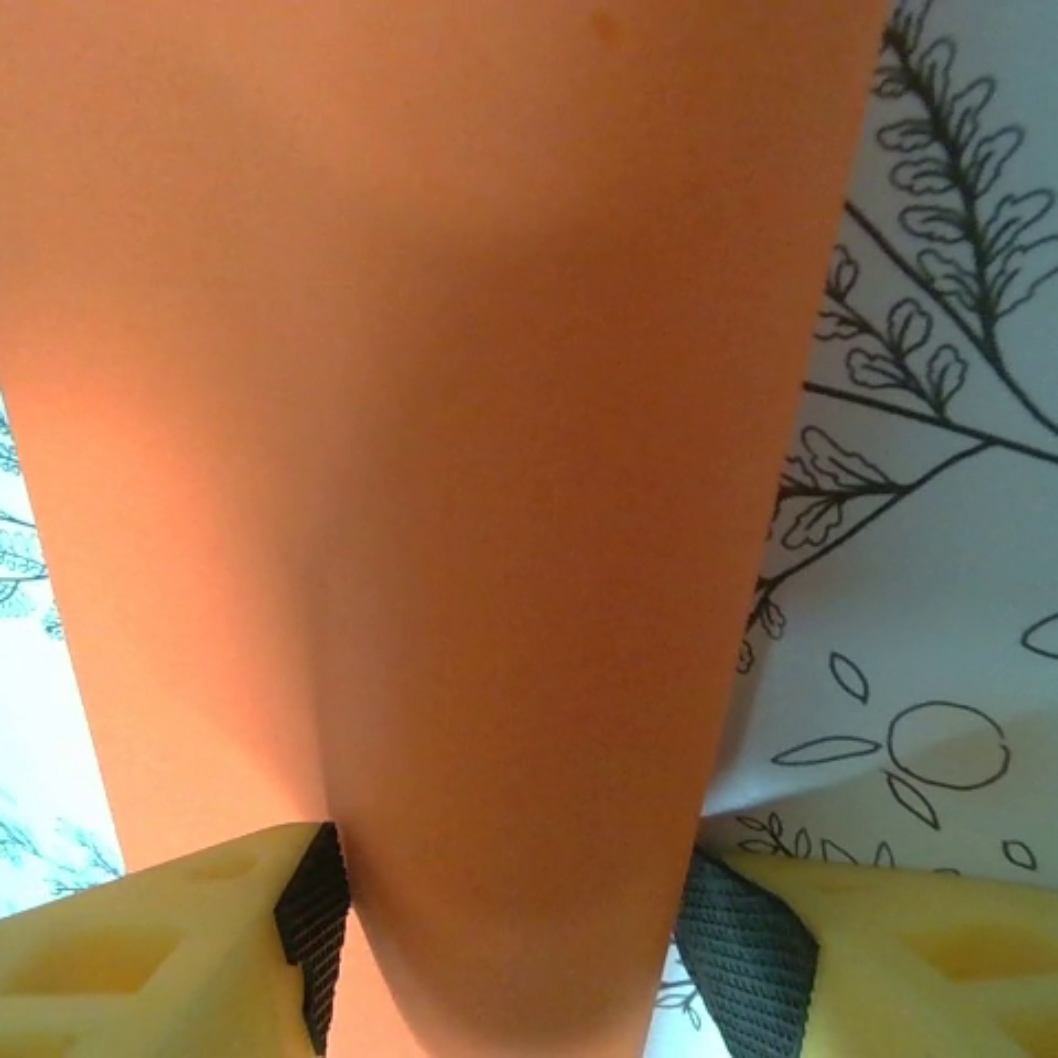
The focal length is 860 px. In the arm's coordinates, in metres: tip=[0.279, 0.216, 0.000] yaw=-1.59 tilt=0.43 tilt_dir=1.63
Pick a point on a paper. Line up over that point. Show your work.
Paper: pixel (419, 441)
Spot straight below the gripper: (546, 856)
Gap right in the image ≈ -0.010 m
Gap up in the image ≈ 0.049 m
Image right, in the arm's axes = (cos(yaw), sin(yaw)) = (cos(-1.59), sin(-1.59)) = (-0.019, -1.000)
Image up, in the arm's axes = (-sin(yaw), cos(yaw)) = (1.000, -0.019)
Move = gap right × image right + gap up × image up = -0.010 × (-0.019, -1.000) + 0.049 × (1.000, -0.019) = (0.049, 0.009) m
Goal = tip + move = (0.279, 0.216) + (0.049, 0.009) = (0.328, 0.225) m
Length of the move = √(0.049² + 0.009²) = 0.050 m
Lined up before the move (within 0.02 m)? 0.050 ≥ 0.02, so no
